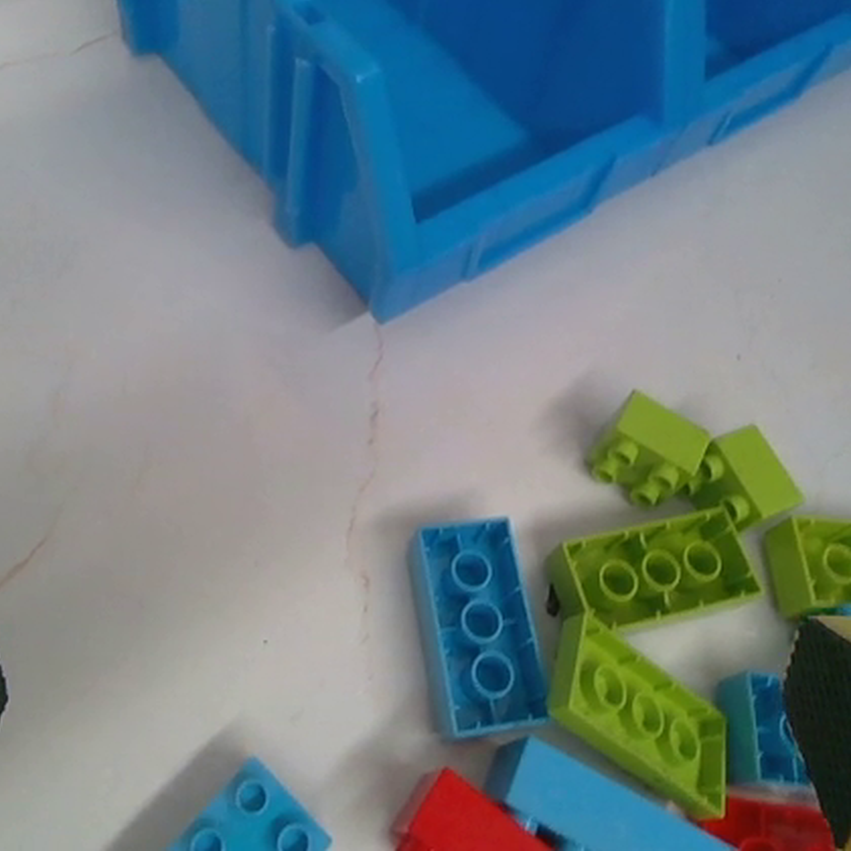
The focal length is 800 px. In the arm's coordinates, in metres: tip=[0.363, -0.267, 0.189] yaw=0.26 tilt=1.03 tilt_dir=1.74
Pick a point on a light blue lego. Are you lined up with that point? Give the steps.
Light blue lego: at (766, 758)
Where the gripper would land if lowered vertically: (306, 789)
Offset right in the image ≈ 0.138 m
Offset up in the image ≈ 0.008 m
Image right, in the arm's axes = (cos(yaw), sin(yaw)) = (cos(0.26), sin(0.26)) = (0.966, 0.257)
Image up, in the arm's axes = (-sin(yaw), cos(yaw)) = (-0.257, 0.966)
Move = offset right * image right + offset up * image up = 0.138 * (0.966, 0.257) + 0.008 * (-0.257, 0.966) = (0.131, 0.043) m
Target = tip + move = (0.363, -0.267) + (0.131, 0.043) = (0.494, -0.224) m
Distance to move = sqrt(0.131^2 + 0.043^2) = 0.138 m
Lined up (within 0.02 m)? 0.138 >= 0.02, so no
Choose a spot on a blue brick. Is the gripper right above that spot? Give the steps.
Blue brick: at (487, 677)
Where the gripper would land if lowered vertically: (306, 789)
Offset right in the image ≈ 0.054 m
Offset up in the image ≈ 0.030 m
Image right, in the arm's axes = (cos(yaw), sin(yaw)) = (cos(0.26), sin(0.26)) = (0.966, 0.257)
Image up, in the arm's axes = (-sin(yaw), cos(yaw)) = (-0.257, 0.966)
Move = offset right * image right + offset up * image up = 0.054 * (0.966, 0.257) + 0.030 * (-0.257, 0.966) = (0.044, 0.043) m
Target = tip + move = (0.363, -0.267) + (0.044, 0.043) = (0.407, -0.224) m
Distance to move = sqrt(0.044^2 + 0.043^2) = 0.062 m
Lined up (within 0.02 m)? 0.062 >= 0.02, so no
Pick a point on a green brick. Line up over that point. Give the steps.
Green brick: at (612, 698)
Where the gripper would land if lowered vertically: (306, 789)
Offset right in the image ≈ 0.089 m
Offset up in the image ≈ 0.023 m
Image right, in the arm's axes = (cos(yaw), sin(yaw)) = (cos(0.26), sin(0.26)) = (0.966, 0.257)
Image up, in the arm's axes = (-sin(yaw), cos(yaw)) = (-0.257, 0.966)
Move = offset right * image right + offset up * image up = 0.089 * (0.966, 0.257) + 0.023 * (-0.257, 0.966) = (0.080, 0.045) m
Target = tip + move = (0.363, -0.267) + (0.080, 0.045) = (0.443, -0.222) m
Distance to move = sqrt(0.080^2 + 0.045^2) = 0.092 m
Already lined up (within 0.02 m)? 0.092 >= 0.02, so no
